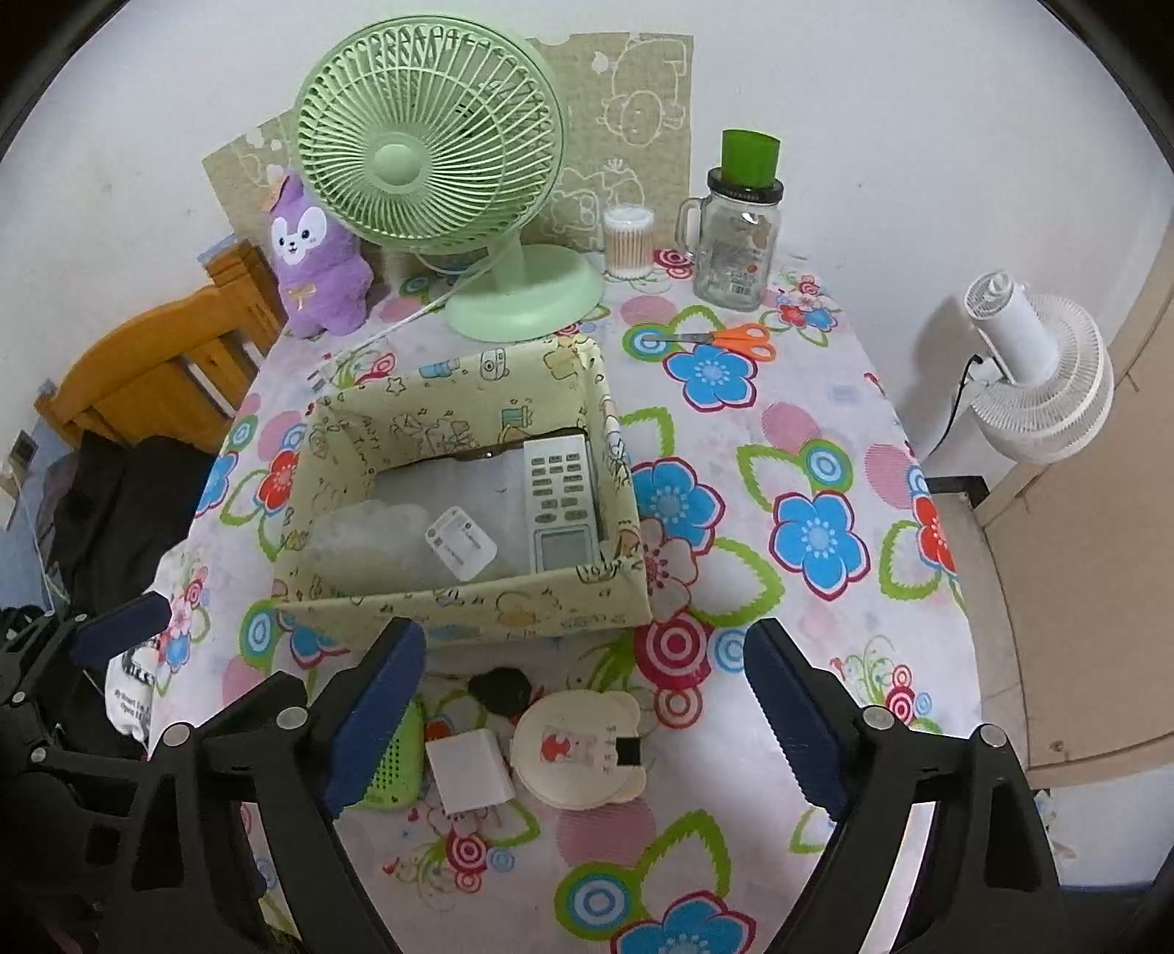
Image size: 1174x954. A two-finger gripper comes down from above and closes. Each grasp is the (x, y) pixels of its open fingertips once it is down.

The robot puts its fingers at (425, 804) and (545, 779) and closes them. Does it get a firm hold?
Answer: Yes

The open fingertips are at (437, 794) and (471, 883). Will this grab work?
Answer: No

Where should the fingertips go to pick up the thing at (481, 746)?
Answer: [[429, 781], [525, 758]]

